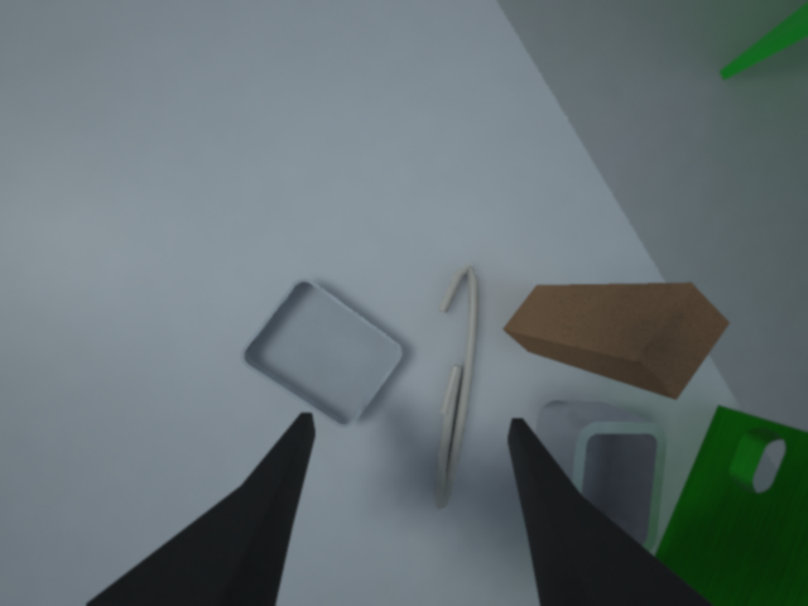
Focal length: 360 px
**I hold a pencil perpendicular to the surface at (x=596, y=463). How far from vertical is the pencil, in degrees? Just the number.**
0

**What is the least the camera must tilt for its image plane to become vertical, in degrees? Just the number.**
78

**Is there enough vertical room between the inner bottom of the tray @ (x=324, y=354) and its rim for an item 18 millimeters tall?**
Nope

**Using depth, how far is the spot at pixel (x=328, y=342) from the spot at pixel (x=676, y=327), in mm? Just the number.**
151

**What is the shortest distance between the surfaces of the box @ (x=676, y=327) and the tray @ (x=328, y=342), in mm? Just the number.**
64

